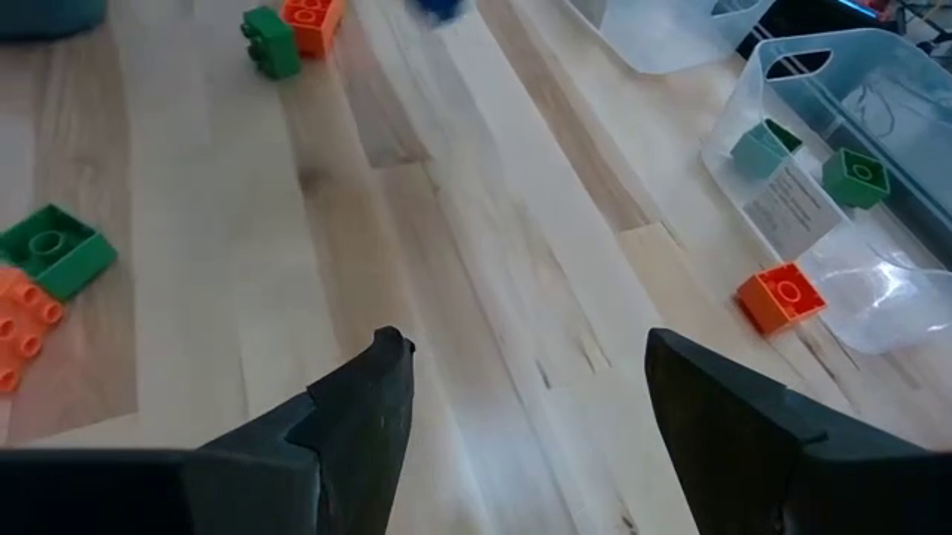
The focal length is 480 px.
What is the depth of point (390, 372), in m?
0.085
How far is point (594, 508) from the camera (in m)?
0.216
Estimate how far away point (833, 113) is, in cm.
37.9
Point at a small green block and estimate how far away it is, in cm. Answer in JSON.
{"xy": [854, 173], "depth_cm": 33.5}
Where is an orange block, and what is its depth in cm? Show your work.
Location: (778, 297)
Edge pixels: (746, 313), (808, 282)
Size in the image = sqrt((808 - 746)^2 + (313 - 282)^2) = 69 px
True size: about 4.0 cm
Depth = focal length * true size / size in the image = 480 * 4.0 / 69 = 27.8 cm
